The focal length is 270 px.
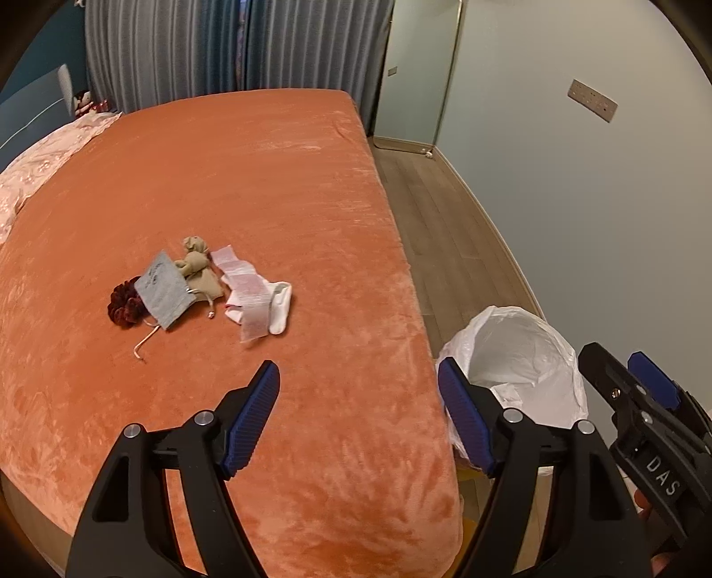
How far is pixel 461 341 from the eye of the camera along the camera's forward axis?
0.314 metres

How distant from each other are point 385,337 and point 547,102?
1278 mm

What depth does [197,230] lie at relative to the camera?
1.399 feet

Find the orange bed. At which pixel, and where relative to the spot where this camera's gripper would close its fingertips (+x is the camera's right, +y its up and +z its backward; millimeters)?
[223,178], offset (-303, 286, -404)

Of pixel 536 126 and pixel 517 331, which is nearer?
pixel 517 331

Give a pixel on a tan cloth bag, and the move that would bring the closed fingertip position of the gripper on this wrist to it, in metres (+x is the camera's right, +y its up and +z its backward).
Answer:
(200, 271), offset (-0.225, 0.059, -0.220)

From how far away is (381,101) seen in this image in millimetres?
1637

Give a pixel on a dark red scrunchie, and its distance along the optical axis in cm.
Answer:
[123,305], 29.7 cm

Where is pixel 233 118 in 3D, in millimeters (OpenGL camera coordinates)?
(-454, 628, -792)

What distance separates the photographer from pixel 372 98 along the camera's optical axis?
1616 mm

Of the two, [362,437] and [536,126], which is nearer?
[362,437]

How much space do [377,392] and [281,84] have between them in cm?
199.1

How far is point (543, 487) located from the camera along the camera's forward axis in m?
0.595

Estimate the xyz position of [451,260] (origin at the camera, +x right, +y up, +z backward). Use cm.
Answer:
(43.2, 13.1, -119.8)

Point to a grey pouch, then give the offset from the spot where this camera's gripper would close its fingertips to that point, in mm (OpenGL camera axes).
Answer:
(163,296), offset (-266, 25, -178)

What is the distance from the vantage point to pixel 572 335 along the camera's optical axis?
819 mm

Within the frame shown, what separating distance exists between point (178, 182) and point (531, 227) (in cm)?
133.1

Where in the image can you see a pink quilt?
(40,160)

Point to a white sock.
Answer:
(281, 307)

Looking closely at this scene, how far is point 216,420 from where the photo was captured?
71 mm

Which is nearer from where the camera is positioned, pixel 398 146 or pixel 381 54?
pixel 381 54

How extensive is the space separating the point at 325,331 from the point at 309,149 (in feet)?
1.751

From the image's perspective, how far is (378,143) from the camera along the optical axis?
72.91 inches
